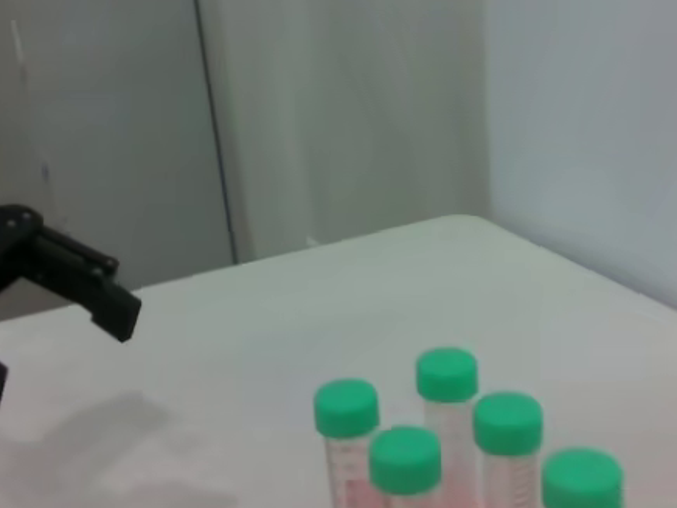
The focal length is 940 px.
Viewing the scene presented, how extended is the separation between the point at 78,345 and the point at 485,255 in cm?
31.6

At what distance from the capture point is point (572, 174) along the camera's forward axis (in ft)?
2.39

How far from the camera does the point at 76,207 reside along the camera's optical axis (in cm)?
168.6

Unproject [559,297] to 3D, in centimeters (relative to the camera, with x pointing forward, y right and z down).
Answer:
(66.1, 15.5, 3.0)

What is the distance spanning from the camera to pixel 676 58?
592 mm

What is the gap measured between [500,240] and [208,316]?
0.828ft

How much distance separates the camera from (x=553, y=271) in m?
0.71

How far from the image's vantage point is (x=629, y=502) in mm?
446

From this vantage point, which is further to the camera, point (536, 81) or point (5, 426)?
point (536, 81)

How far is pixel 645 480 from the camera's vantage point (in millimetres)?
460

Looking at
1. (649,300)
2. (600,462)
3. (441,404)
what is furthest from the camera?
(649,300)

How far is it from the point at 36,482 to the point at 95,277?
152 millimetres

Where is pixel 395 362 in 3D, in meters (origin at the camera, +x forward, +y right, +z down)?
(0.591, 0.035, 0.068)

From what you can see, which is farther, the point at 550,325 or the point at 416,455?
the point at 550,325

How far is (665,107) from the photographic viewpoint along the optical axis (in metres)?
0.61

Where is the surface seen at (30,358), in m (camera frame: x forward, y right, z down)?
(0.639, -0.206, 0.069)

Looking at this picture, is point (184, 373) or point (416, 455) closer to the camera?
point (416, 455)

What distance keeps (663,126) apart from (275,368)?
0.30 meters

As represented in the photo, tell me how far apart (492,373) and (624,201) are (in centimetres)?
19.0

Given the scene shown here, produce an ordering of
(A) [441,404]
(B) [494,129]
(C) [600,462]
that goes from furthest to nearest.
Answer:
1. (B) [494,129]
2. (A) [441,404]
3. (C) [600,462]

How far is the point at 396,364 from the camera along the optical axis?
0.59m

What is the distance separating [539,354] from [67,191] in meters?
1.26

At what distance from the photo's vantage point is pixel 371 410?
0.960 feet
